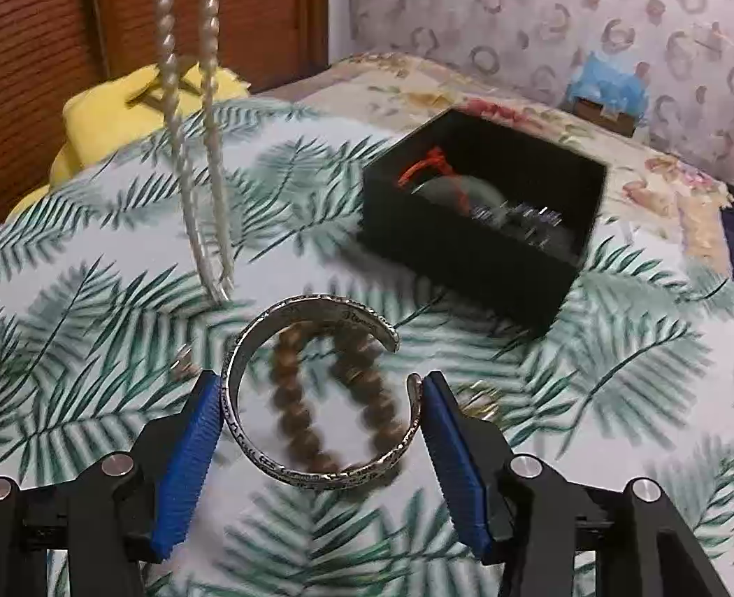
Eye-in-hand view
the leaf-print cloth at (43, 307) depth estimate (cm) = 21.9
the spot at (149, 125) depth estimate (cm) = 57.9
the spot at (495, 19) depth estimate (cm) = 165.5
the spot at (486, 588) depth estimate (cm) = 13.8
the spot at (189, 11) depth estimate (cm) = 79.9
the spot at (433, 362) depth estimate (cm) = 21.4
